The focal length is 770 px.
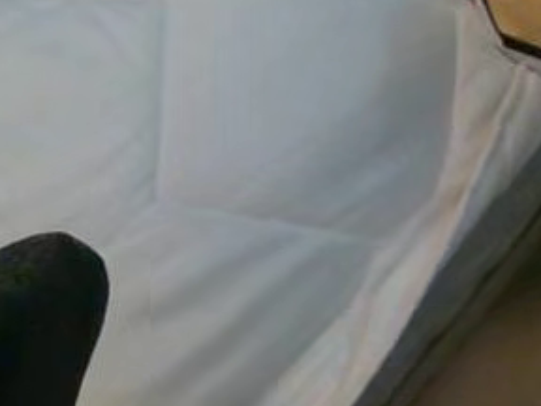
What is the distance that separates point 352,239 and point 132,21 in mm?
113

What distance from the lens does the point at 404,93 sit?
0.282 metres

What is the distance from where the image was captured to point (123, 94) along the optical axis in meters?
0.271

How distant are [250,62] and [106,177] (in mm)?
66

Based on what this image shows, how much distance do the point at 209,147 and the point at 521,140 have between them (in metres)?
0.129

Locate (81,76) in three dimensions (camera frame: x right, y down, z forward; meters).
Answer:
(-0.067, -0.045, 0.274)

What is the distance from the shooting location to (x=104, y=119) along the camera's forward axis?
267 mm

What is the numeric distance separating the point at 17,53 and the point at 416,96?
0.477ft

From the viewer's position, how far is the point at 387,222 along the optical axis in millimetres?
287

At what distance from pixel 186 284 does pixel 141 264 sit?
0.016 m

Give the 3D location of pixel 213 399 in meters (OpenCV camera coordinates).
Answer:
(-0.019, 0.066, 0.257)

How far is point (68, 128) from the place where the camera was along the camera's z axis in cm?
26.5

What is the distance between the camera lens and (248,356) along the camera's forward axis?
262 millimetres

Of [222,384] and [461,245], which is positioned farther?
[461,245]

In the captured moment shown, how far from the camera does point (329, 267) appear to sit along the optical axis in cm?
27.6

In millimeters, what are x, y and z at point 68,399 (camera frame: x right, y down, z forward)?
(-23, 23, 89)

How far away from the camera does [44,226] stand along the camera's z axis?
0.826ft

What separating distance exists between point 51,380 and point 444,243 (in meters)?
0.234

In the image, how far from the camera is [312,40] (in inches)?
11.08

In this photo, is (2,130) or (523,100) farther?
(523,100)
